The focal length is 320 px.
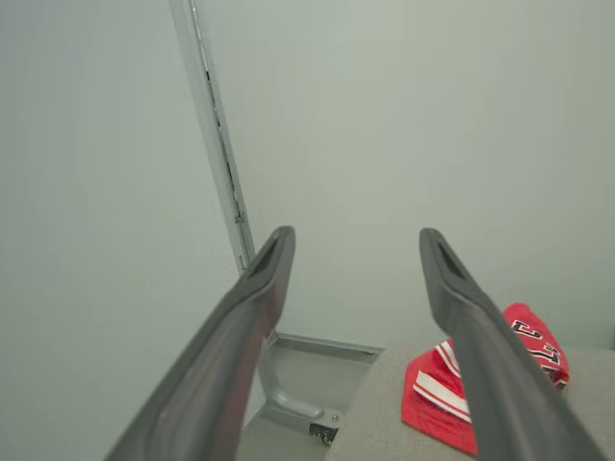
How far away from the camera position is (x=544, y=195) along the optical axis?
58.1cm

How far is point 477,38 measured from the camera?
0.557 meters

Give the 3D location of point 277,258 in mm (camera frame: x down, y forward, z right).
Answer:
(8, 90, -8)

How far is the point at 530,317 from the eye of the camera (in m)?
0.373

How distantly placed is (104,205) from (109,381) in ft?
0.901

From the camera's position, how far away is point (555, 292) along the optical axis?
2.046 ft

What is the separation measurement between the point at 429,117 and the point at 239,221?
654 millimetres

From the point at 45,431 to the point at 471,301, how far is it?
60.2 centimetres

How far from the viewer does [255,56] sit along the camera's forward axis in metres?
0.824

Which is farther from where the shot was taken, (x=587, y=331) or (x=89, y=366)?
(x=587, y=331)

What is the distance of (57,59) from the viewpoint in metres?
0.449

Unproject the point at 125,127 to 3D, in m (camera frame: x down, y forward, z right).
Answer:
(-0.167, 0.527, -0.290)

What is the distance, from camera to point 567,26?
1.570 ft

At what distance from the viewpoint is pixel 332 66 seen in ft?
2.382

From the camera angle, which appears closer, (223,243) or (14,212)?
(14,212)

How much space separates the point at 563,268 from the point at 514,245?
0.107 metres

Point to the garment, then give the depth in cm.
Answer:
[442, 396], 33.9 cm

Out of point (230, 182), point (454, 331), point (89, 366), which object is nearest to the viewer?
point (454, 331)
